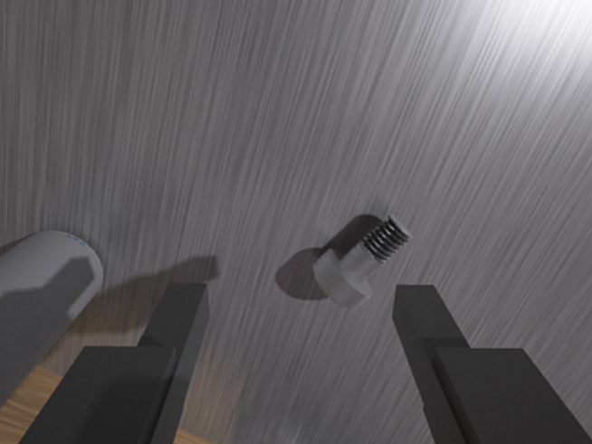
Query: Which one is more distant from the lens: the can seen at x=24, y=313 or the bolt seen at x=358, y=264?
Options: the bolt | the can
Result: the bolt
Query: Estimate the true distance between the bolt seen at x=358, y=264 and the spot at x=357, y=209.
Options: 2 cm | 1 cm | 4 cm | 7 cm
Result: 4 cm
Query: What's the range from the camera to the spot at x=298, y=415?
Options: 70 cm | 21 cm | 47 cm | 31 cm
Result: 31 cm
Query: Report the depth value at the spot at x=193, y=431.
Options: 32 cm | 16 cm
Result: 32 cm
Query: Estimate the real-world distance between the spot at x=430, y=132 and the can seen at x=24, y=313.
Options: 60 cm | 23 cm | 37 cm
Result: 23 cm
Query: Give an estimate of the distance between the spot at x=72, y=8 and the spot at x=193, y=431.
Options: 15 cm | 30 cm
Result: 30 cm
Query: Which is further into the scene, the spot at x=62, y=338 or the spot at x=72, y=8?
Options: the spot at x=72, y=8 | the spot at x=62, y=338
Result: the spot at x=62, y=338
